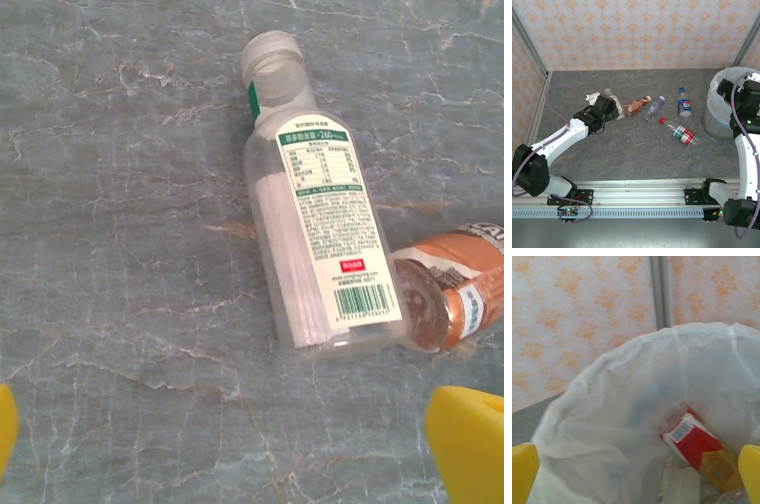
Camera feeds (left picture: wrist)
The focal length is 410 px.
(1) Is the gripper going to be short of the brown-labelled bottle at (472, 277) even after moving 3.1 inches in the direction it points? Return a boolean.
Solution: True
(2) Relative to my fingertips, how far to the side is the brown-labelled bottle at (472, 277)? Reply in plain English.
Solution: Measured sideways from the fingers, the position of the brown-labelled bottle at (472, 277) is 130 millimeters to the right.
